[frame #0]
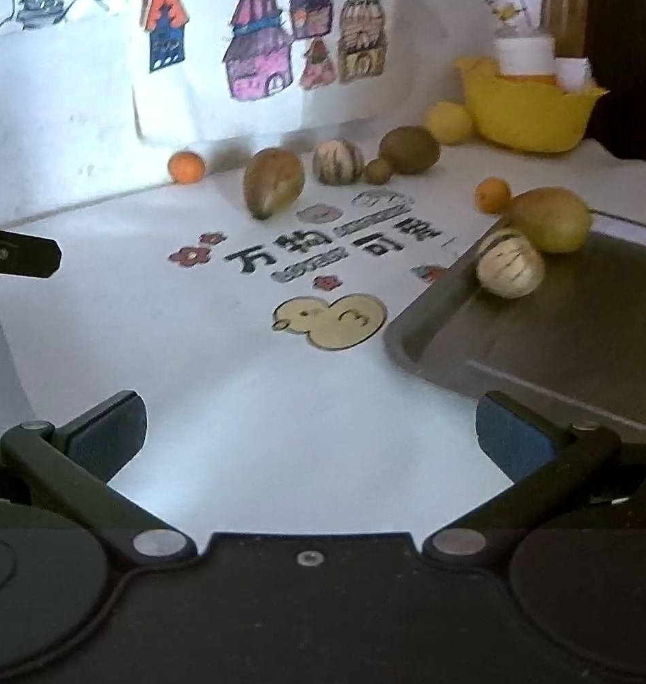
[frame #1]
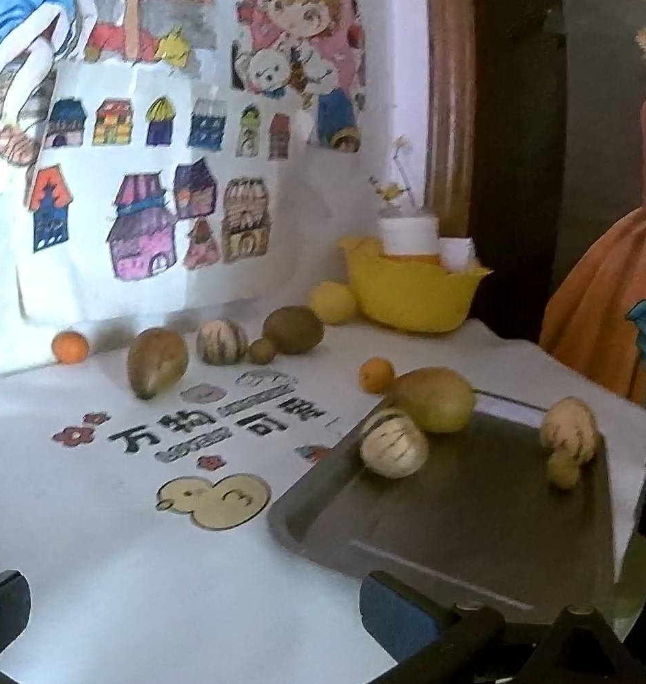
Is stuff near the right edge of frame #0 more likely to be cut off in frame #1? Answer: no
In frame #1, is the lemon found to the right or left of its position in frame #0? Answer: left
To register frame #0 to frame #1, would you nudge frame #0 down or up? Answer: down
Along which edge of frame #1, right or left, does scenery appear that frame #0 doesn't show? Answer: right
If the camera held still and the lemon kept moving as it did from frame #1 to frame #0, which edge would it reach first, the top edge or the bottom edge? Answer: the top edge
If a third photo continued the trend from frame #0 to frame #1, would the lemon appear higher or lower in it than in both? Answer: lower
